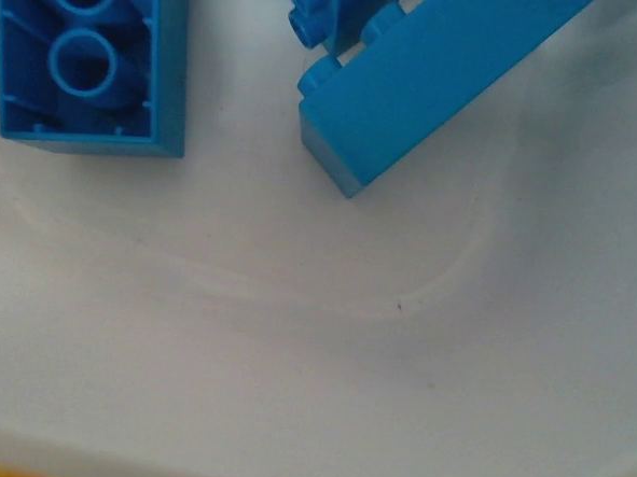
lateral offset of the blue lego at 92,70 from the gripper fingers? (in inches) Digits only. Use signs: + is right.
-2.1
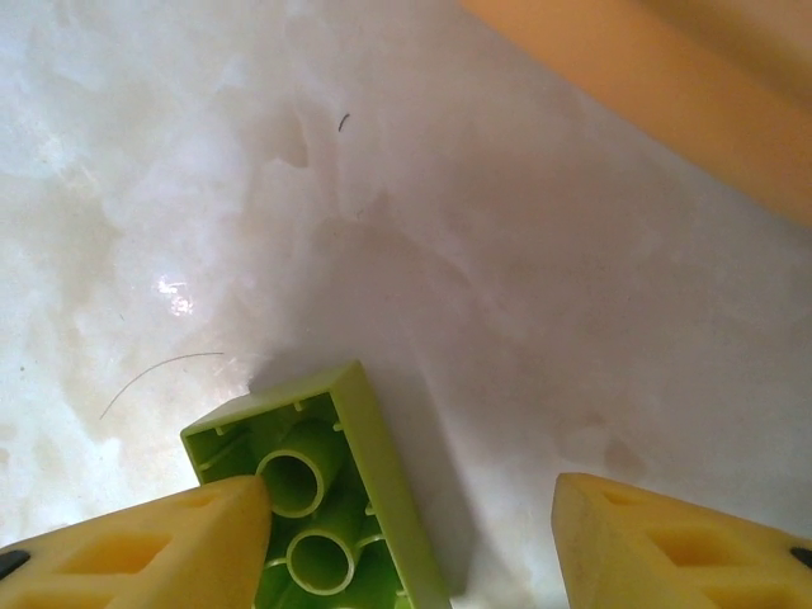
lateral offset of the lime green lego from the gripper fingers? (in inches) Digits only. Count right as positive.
-0.4
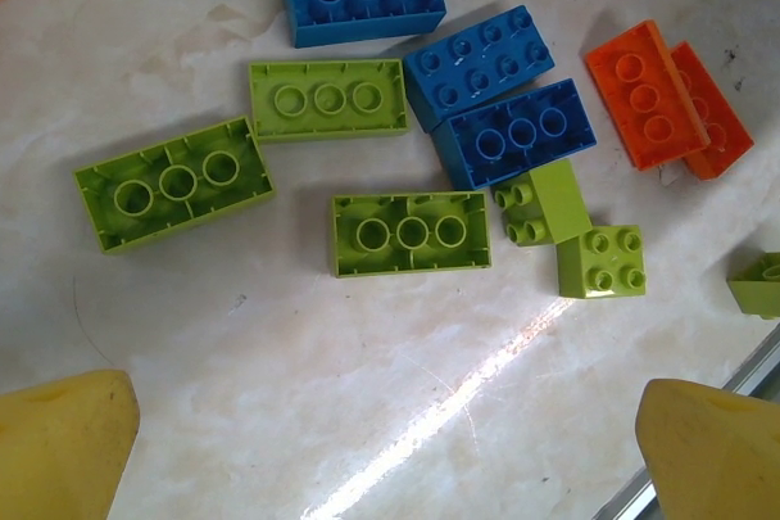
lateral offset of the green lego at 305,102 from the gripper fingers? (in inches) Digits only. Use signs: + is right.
-1.3
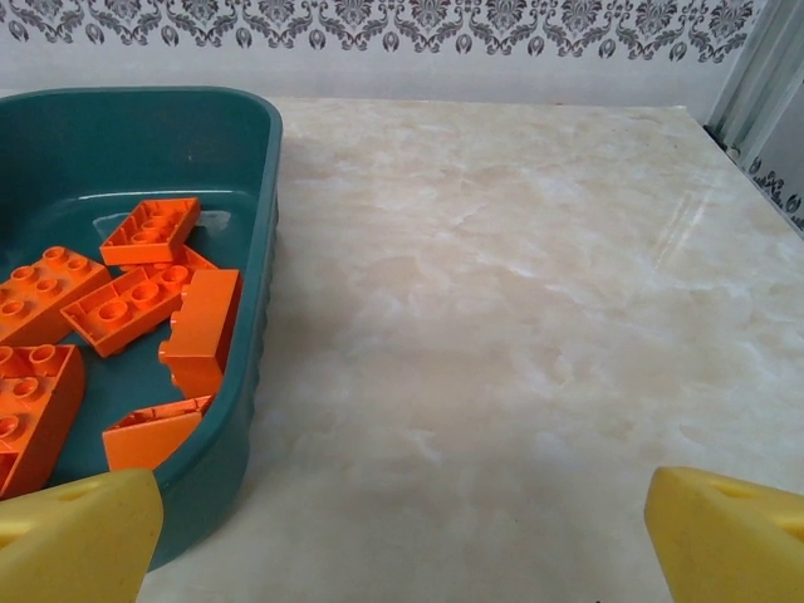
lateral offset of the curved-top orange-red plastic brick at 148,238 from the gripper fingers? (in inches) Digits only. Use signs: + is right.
-4.9
